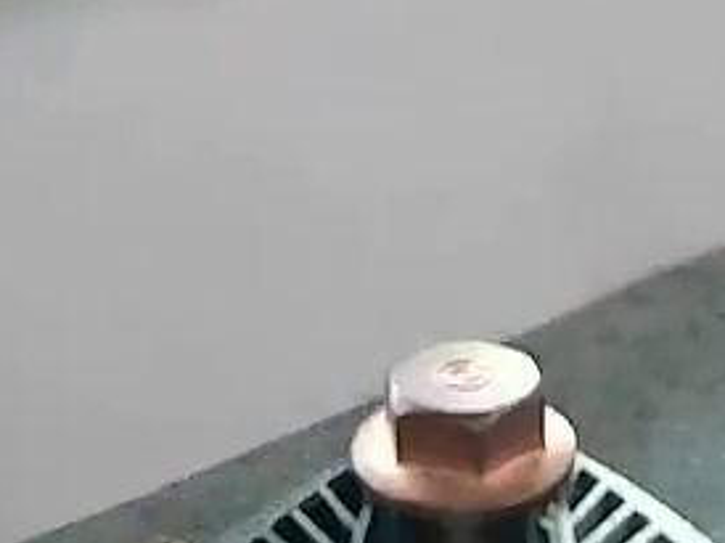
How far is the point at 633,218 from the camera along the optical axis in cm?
58.9

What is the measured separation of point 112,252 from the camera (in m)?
0.460

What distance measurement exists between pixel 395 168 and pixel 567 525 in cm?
40.5

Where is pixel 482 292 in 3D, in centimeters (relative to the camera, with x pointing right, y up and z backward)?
(5.6, -1.0, -55.5)

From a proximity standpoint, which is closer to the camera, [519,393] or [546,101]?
[519,393]

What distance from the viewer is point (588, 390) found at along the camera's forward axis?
0.511m

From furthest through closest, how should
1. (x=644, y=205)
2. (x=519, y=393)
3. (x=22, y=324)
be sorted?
(x=644, y=205), (x=22, y=324), (x=519, y=393)

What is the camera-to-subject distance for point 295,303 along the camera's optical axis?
0.508 m

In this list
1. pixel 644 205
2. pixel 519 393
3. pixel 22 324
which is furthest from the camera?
pixel 644 205

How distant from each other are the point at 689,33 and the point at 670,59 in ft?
0.051

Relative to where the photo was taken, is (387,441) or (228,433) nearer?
(387,441)

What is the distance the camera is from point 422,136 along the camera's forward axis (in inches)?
20.01

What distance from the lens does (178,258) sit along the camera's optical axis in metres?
0.475

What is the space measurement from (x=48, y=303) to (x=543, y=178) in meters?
0.226

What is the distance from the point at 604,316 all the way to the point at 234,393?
0.181 meters

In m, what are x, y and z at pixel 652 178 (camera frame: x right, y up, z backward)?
(0.144, 0.046, -0.586)

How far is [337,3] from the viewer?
0.467 m

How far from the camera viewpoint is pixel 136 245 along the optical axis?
46.4cm

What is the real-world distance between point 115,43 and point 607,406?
243 mm

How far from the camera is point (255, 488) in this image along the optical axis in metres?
0.476

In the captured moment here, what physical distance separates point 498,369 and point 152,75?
348mm

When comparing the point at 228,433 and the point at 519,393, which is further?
the point at 228,433

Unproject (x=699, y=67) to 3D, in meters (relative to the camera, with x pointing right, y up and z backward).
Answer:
(0.164, 0.100, -0.575)
